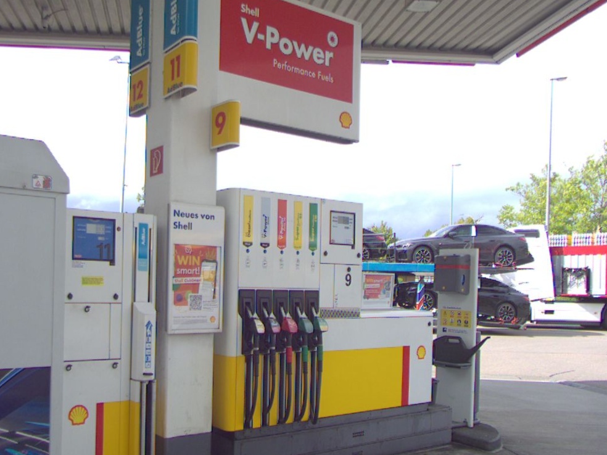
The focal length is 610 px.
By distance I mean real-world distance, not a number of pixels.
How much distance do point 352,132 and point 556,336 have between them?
56.7 ft

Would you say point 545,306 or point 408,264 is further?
point 545,306

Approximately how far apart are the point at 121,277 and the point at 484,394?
21.6 ft

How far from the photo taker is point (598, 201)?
211 ft

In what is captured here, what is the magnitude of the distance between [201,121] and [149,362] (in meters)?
1.69

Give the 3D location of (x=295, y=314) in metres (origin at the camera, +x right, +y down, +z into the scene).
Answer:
(-0.07, 0.65, 4.79)

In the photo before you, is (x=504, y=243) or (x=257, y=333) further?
(x=504, y=243)

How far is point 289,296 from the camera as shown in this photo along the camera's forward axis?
185 inches

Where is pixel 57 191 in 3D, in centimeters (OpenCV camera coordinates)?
(-145, -21, 344)

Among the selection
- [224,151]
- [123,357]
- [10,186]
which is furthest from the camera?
[224,151]

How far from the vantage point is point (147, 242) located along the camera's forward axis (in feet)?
13.3

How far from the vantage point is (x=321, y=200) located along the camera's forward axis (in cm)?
501

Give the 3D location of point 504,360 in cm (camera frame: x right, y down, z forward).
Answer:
(408, 268, 1332)

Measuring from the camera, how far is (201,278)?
4238 mm

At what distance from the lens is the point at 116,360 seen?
376 centimetres

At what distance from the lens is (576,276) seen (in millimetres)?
25485

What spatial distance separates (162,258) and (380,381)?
93.9 inches

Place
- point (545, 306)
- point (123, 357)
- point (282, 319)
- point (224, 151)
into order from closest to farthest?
point (123, 357) → point (224, 151) → point (282, 319) → point (545, 306)

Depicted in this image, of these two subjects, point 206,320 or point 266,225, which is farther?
point 266,225

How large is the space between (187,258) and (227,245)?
34cm

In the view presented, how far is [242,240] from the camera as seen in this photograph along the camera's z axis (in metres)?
4.43

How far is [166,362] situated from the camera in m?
4.03

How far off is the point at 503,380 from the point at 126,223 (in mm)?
8410
